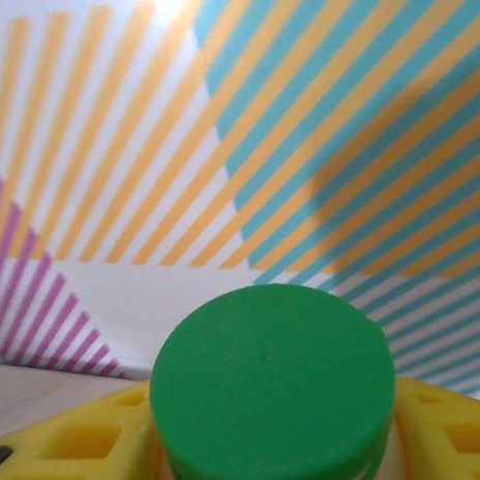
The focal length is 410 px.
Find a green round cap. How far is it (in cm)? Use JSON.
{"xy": [271, 387], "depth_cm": 6.5}
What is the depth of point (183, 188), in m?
0.130
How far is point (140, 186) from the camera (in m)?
0.134
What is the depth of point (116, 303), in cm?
18.0
